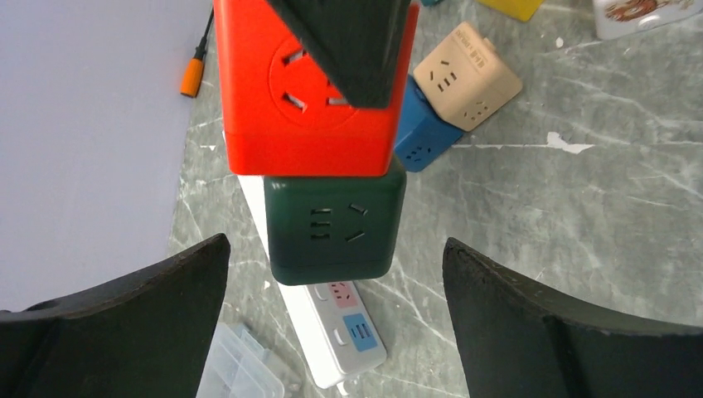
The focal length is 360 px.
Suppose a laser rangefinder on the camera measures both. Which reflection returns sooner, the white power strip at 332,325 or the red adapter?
The red adapter.

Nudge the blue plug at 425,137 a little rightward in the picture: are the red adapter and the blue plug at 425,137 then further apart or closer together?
Further apart.

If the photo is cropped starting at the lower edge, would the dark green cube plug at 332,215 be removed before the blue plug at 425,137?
Yes.

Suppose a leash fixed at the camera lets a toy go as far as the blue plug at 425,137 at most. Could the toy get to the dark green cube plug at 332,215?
Yes.

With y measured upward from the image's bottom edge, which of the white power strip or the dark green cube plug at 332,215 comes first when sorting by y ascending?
The white power strip.

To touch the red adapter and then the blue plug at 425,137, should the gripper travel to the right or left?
Right.

